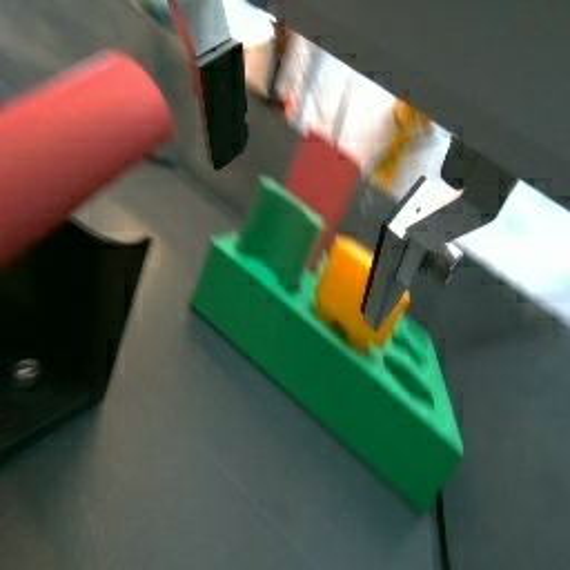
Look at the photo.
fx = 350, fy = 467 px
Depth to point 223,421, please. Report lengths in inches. 8.8 inches.
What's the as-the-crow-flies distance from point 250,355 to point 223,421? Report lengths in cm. 7.3 centimetres.
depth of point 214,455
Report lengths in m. 0.201 metres.
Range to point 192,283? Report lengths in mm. 337 millimetres.
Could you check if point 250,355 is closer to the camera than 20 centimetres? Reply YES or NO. NO.
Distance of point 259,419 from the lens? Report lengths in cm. 24.5 centimetres.
